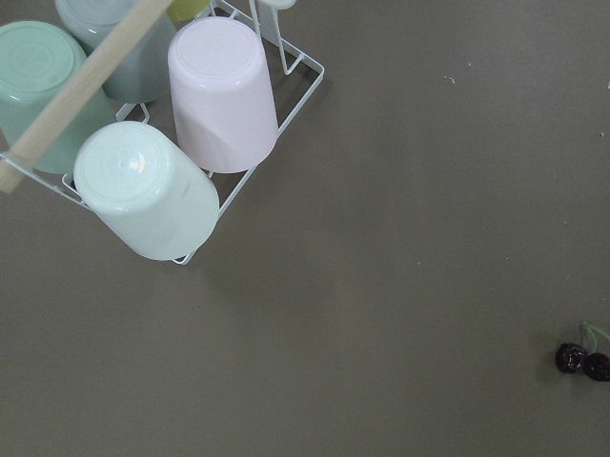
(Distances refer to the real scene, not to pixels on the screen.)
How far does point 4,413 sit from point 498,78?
21.30 inches

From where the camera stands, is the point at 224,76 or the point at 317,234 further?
the point at 317,234

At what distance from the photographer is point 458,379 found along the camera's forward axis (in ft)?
1.286

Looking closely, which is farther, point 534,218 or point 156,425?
point 534,218

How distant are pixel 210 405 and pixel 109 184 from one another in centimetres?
22.2

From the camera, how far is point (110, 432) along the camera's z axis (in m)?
0.367

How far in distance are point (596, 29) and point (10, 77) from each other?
52.9 cm

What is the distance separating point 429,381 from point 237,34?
1.040ft

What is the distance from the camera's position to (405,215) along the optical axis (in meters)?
0.413

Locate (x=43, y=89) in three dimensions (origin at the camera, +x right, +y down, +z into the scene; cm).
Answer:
(-14.6, -7.9, 24.6)

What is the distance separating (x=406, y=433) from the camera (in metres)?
0.382

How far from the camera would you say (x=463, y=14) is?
45.1 centimetres

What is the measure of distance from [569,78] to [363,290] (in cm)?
30.3

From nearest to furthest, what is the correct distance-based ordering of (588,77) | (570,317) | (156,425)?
1. (156,425)
2. (570,317)
3. (588,77)

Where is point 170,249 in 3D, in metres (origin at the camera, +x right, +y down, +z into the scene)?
(-0.091, 0.013, 0.298)

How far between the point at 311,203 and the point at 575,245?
9.98 inches

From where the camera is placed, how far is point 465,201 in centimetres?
41.9

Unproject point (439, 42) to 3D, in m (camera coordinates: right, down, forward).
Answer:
(0.135, -0.189, 0.444)

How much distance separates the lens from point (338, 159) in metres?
0.418

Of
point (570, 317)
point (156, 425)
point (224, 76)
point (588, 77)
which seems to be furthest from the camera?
point (588, 77)

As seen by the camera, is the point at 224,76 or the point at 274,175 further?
the point at 274,175

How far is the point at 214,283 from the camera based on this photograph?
39.2 centimetres

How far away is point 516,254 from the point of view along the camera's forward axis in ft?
1.358
